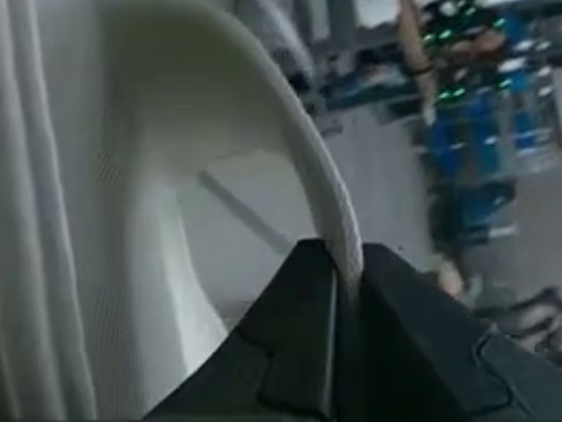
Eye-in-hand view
[request] Guess how far the spot at pixel (162, 22) is from the lens. Reply in plain English.
[reply] The camera is separated from the spot at pixel (162, 22) by 135 millimeters.
[request] is the spot at pixel (124, 357) closer than 91 millimeters to the camera
(Y/N)
[reply] N
[request] Who's farther from the camera here, the spot at pixel (170, 18) or the spot at pixel (541, 20)? Reply in plain English.
[reply] Out of the spot at pixel (170, 18) and the spot at pixel (541, 20), the one further from the camera is the spot at pixel (541, 20).
[request] What's the range from the camera to the spot at pixel (136, 141)? Reply in plain English.
[reply] From the viewpoint of this photo, the spot at pixel (136, 141) is 146 millimeters away.
[request] Depth to the spot at pixel (143, 247), please. Reply in plain English.
[reply] The spot at pixel (143, 247) sits 147 millimeters from the camera.
[request] please estimate depth for the spot at pixel (476, 149)
Reply in plain English.
[reply] The camera sees the spot at pixel (476, 149) at a depth of 4784 millimeters.
[request] Roughly how far is the spot at pixel (476, 149) from the spot at pixel (162, 22) in the actual scene? Reply in plain English.
[reply] Going straight from the spot at pixel (476, 149) to the spot at pixel (162, 22) covers 4866 millimeters.
